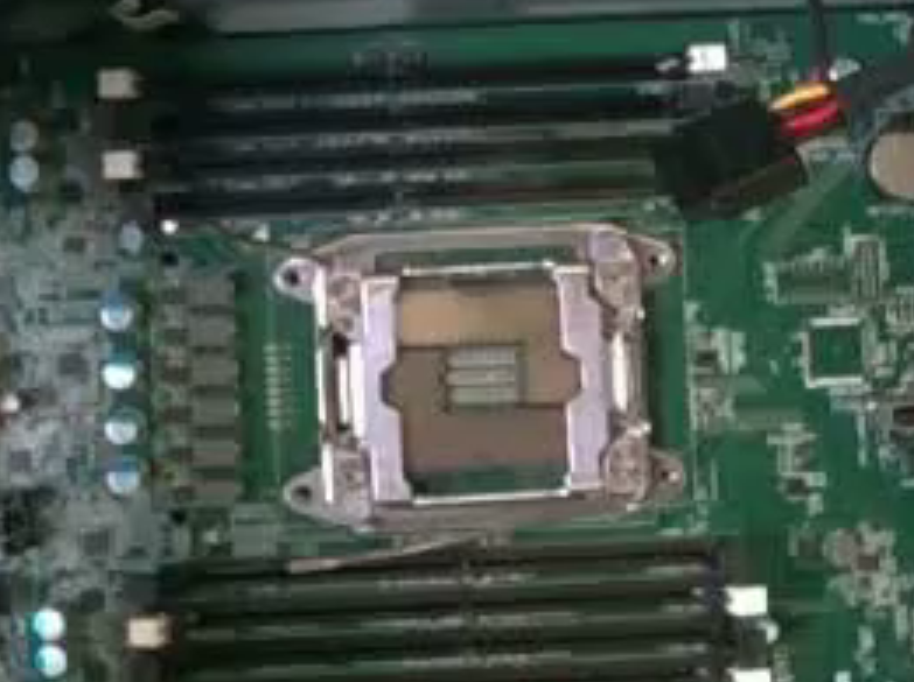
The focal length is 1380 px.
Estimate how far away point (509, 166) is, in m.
0.36
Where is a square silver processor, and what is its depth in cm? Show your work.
Location: (485, 396)
Edges: (320, 384), (645, 373)
Size in the image = √((645 - 320)² + (384 - 373)²) = 325 px
True size ≈ 8.3 cm
Distance from the camera = focal length × true size / size in the image = 1380 × 8.3 / 325 = 35.2 cm
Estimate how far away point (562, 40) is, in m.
0.36
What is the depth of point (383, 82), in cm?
35.8
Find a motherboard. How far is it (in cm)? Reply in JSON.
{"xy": [351, 410], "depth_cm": 35.3}
